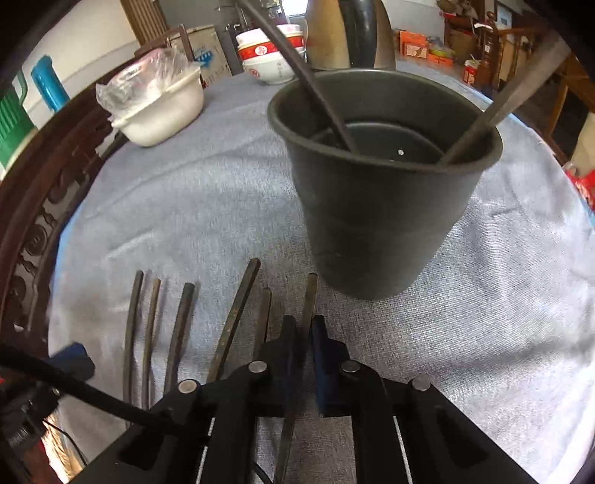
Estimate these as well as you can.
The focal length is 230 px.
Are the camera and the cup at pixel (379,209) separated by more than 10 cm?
No
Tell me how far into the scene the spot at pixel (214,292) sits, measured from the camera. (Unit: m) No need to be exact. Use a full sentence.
The spot at pixel (214,292) has a depth from the camera of 0.15 m.
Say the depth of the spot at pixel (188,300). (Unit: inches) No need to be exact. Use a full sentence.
The estimated depth of the spot at pixel (188,300) from the camera is 6 in.
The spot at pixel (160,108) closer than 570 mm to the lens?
Yes
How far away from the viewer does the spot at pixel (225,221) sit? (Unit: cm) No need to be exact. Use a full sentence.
The spot at pixel (225,221) lies at roughly 17 cm from the camera.
